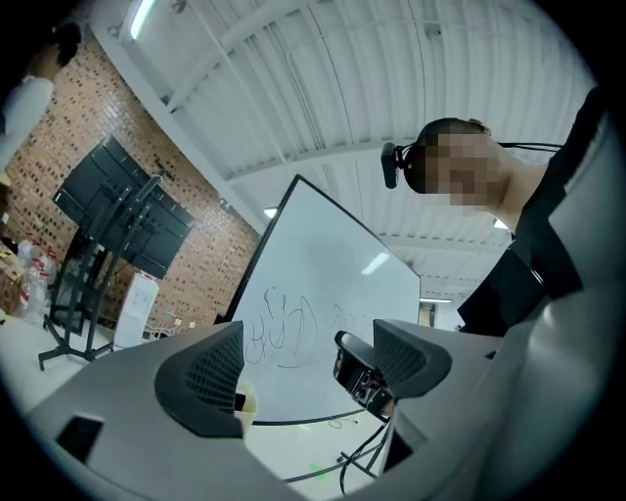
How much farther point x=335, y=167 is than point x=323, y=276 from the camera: 117 cm.
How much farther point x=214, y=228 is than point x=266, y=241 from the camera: 168 cm.
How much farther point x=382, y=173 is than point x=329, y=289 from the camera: 103 cm.
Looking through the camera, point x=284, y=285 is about 44 cm away.
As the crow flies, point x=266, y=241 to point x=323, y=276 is 23 cm.
